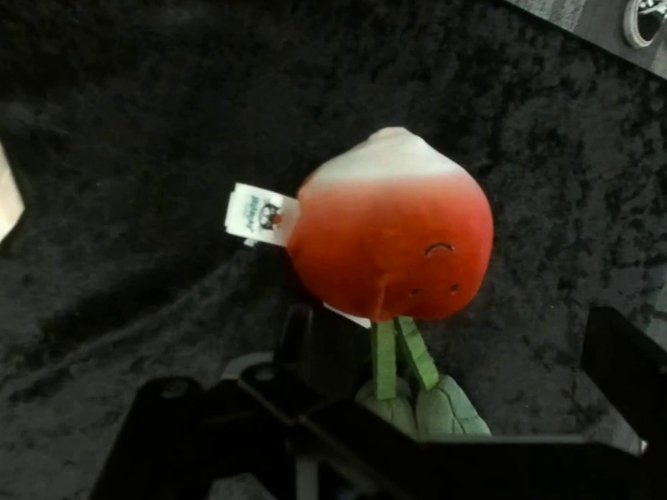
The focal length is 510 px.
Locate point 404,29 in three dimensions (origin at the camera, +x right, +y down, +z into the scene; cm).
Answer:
(3.3, -10.0, 23.2)

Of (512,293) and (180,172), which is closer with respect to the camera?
(180,172)

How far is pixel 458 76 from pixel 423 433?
0.165m

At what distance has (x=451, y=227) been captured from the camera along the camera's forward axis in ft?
0.581

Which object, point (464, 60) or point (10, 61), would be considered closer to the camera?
point (10, 61)

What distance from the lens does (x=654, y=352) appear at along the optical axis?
4.93 inches

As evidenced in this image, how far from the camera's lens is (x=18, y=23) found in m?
0.203

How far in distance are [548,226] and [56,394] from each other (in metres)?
0.246

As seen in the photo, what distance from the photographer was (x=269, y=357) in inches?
9.41

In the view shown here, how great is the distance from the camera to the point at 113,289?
22.3 centimetres

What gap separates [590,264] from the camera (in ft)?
0.892

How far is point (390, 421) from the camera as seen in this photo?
0.726ft

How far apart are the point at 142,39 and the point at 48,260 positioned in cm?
9.9

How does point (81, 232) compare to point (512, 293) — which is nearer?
point (81, 232)

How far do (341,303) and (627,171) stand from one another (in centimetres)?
18.3

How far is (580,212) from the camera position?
0.869 feet

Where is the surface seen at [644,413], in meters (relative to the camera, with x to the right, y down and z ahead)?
(0.079, 0.041, 0.126)
